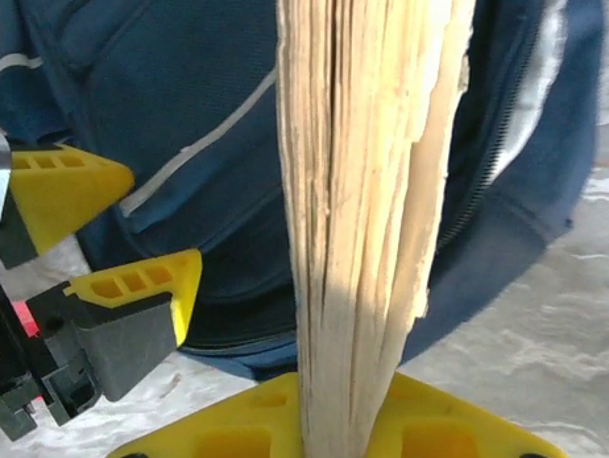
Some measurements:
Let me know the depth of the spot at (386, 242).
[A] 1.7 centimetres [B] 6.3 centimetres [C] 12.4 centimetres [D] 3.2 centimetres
B
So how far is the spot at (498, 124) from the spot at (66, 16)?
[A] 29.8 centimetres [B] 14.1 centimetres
A
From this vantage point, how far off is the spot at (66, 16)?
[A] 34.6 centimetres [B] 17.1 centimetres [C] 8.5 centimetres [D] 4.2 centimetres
A
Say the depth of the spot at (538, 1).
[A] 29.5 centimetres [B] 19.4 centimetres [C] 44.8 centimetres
B
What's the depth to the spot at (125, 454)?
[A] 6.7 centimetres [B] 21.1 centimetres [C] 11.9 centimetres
A
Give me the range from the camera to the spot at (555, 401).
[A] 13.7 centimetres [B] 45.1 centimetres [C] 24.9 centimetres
C
